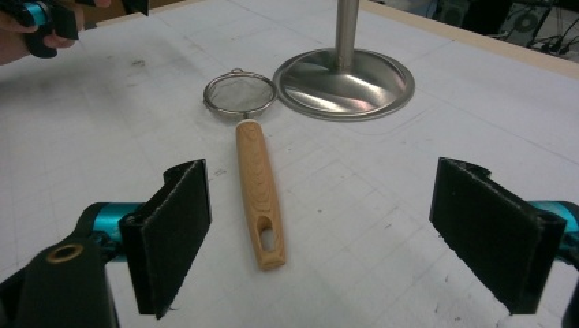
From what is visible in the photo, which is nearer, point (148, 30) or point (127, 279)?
point (127, 279)

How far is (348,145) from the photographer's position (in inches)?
9.69

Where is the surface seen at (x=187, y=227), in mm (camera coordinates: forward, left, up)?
(82, 28, -18)

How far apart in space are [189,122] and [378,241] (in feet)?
0.65

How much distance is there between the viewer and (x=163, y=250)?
2.71 inches

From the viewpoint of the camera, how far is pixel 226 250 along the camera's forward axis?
0.605ft

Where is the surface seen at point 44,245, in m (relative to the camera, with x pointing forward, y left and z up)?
(0.193, 0.161, -0.054)

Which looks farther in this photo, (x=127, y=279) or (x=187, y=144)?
(x=187, y=144)

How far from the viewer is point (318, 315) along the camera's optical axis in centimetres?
15.5

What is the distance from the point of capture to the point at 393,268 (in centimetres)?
17.0

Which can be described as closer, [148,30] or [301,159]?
[301,159]

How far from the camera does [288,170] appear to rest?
0.753ft

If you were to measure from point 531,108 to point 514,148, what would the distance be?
6.7 cm

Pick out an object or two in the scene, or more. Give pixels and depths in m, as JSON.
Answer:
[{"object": "handle", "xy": [257, 193], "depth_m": 0.194}]

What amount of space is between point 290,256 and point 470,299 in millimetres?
99

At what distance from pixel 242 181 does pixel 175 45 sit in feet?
0.95

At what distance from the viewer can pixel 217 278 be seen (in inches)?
6.77

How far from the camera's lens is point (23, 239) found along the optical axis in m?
0.20
